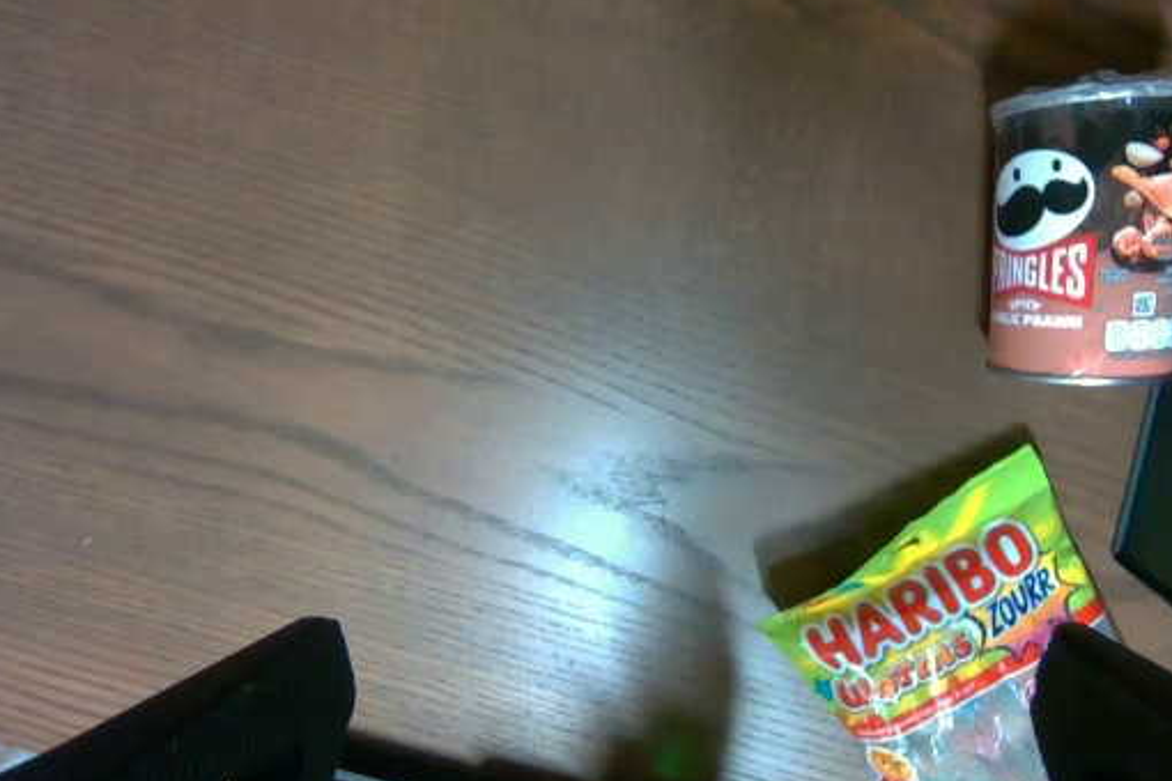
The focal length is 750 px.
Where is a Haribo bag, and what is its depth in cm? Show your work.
Pixel: (918, 644)
Endpoints: (865, 742), (1092, 586)
Size in pixels = sqrt((1092 - 865)**2 + (742 - 586)**2) = 275 px
Real size ~ 12.3 cm
Depth = focal length * real size / size in pixels = 750 * 12.3 / 275 = 33.5 cm
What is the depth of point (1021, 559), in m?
0.325
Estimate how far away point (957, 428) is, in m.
0.333
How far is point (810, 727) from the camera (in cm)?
36.6
